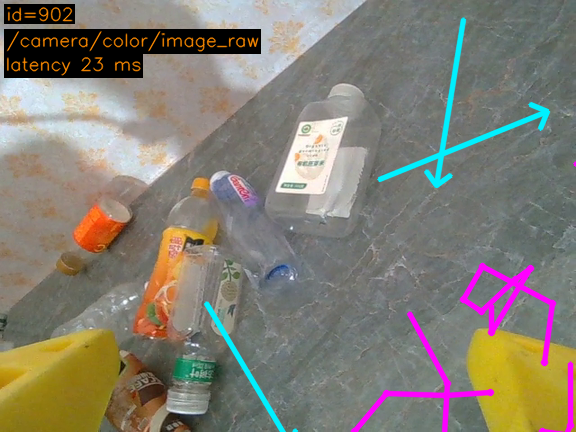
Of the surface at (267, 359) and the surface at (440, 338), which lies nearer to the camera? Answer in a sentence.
For the surface at (267, 359) versus the surface at (440, 338), closer to the camera is the surface at (440, 338).

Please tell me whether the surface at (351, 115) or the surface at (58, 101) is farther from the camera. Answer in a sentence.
Of the surface at (351, 115) and the surface at (58, 101), the more remote from the camera is the surface at (58, 101).

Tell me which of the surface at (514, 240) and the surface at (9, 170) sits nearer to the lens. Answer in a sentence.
For the surface at (514, 240) versus the surface at (9, 170), closer to the camera is the surface at (514, 240).

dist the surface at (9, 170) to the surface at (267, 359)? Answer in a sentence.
The estimated distance from the surface at (267, 359) to the surface at (9, 170) is 0.506m.

